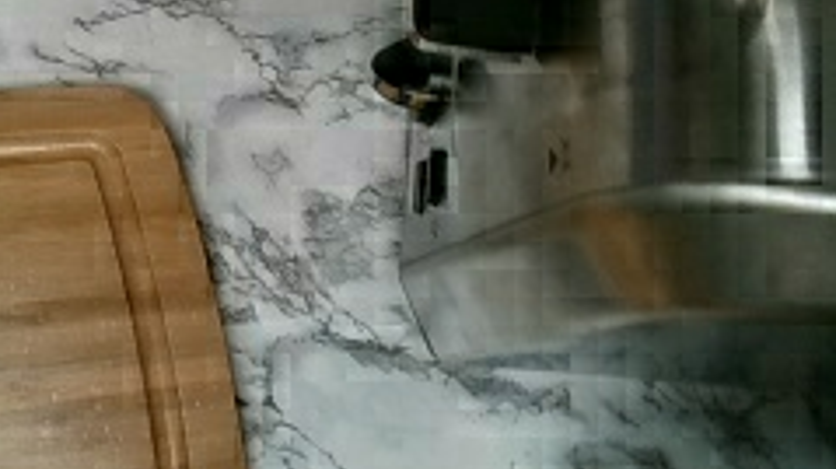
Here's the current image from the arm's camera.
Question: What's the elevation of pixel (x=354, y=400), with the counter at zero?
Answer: About 0 cm.

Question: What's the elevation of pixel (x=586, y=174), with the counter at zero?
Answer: About 15 cm.

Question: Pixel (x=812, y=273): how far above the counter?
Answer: About 18 cm.

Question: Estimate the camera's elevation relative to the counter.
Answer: About 35 cm.

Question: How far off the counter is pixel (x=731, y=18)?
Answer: About 18 cm.

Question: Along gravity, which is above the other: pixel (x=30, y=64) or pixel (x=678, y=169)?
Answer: Pixel (x=678, y=169).

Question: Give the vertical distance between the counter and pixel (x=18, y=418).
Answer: About 2 cm.

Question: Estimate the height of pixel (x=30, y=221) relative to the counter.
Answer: About 2 cm.

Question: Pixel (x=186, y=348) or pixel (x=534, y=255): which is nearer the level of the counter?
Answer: Pixel (x=186, y=348).

